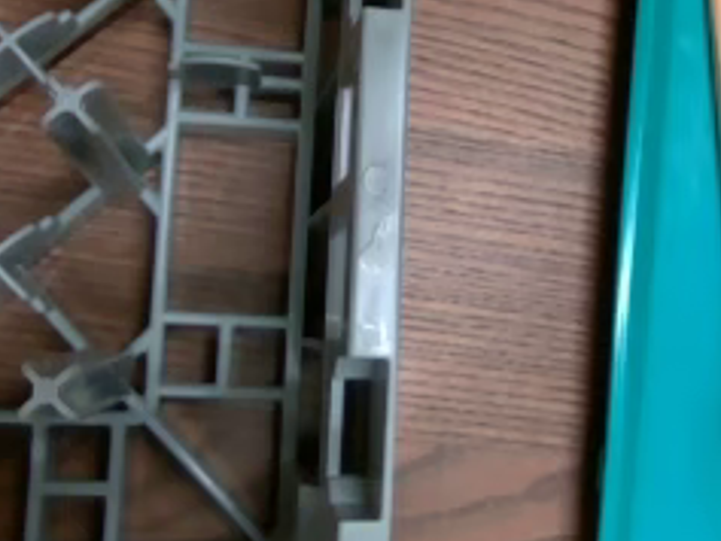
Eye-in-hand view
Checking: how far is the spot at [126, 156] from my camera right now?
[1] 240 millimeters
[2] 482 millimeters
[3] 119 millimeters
[1] 240 millimeters
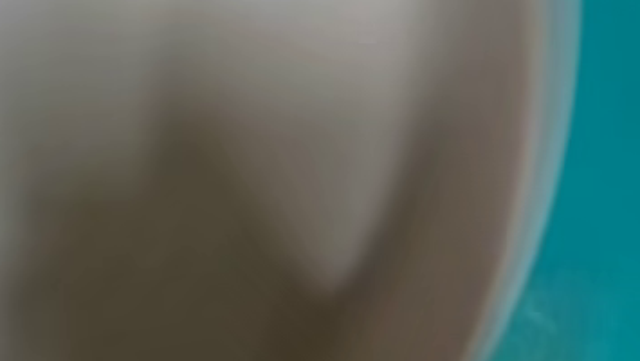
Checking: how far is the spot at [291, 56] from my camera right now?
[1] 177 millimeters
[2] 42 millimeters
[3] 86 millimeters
[3] 86 millimeters
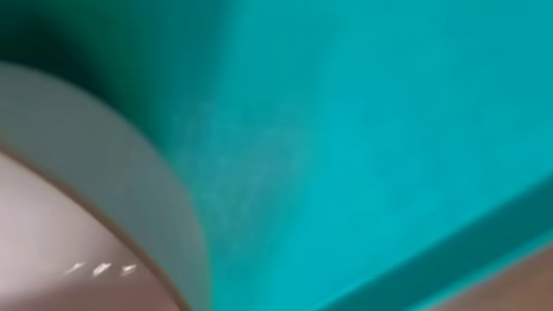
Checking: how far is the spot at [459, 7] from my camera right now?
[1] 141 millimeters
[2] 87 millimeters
[1] 141 millimeters
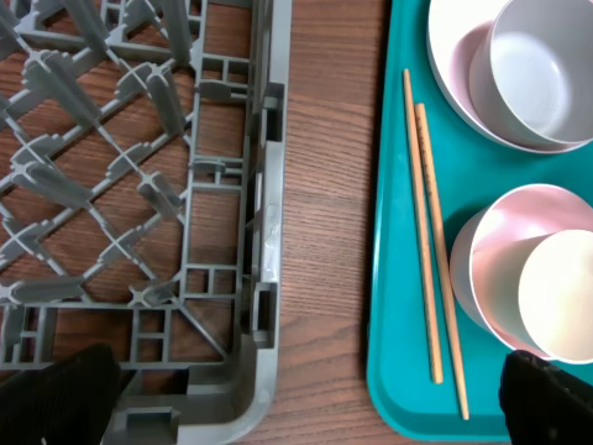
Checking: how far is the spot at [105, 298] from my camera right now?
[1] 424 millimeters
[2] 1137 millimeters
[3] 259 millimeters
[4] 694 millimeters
[3] 259 millimeters
